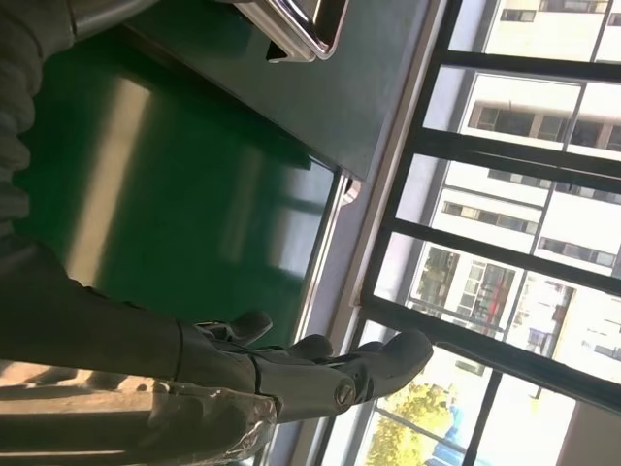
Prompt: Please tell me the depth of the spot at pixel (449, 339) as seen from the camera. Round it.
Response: 8 feet

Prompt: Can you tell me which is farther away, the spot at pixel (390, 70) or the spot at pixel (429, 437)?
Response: the spot at pixel (429, 437)

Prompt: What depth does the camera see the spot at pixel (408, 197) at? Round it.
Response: 9 feet

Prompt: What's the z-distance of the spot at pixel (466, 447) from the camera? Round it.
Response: 8 feet

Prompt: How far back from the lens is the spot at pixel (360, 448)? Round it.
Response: 9 feet

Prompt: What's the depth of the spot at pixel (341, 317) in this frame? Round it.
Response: 8 feet

